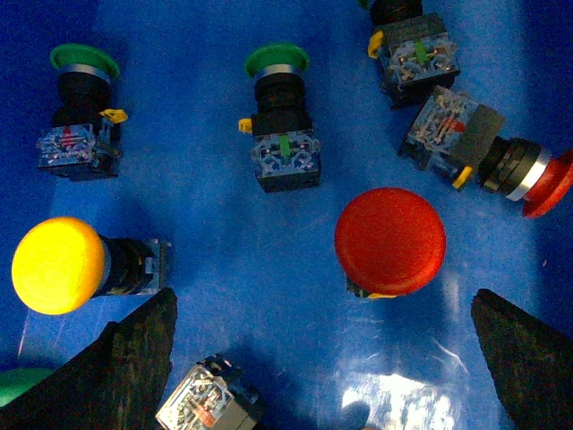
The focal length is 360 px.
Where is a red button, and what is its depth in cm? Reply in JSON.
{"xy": [389, 241], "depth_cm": 11.6}
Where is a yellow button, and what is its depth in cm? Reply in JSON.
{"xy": [59, 264], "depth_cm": 13.0}
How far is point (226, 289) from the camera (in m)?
0.19
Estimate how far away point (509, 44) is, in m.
0.21
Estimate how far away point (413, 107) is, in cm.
21.0
